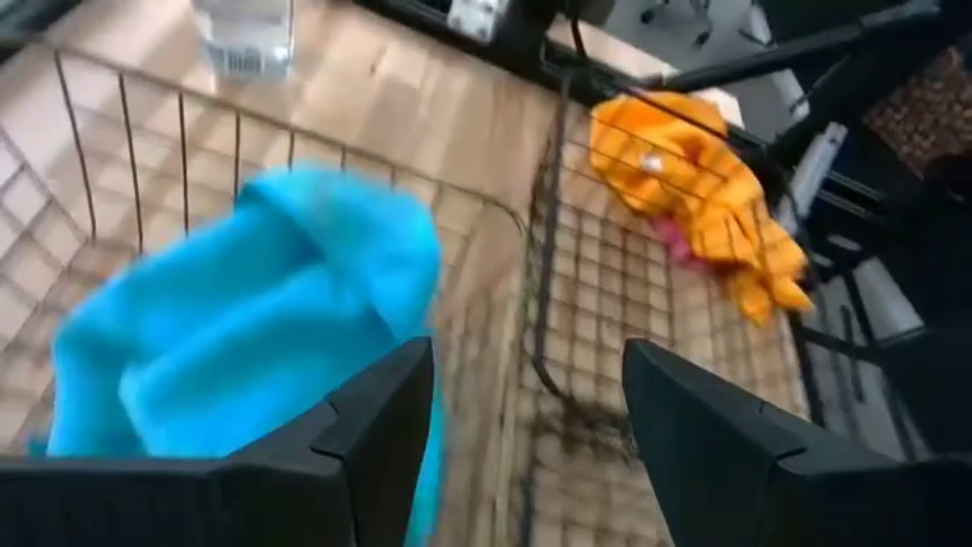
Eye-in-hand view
Measured against the claw, the blue towel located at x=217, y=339 lies left.
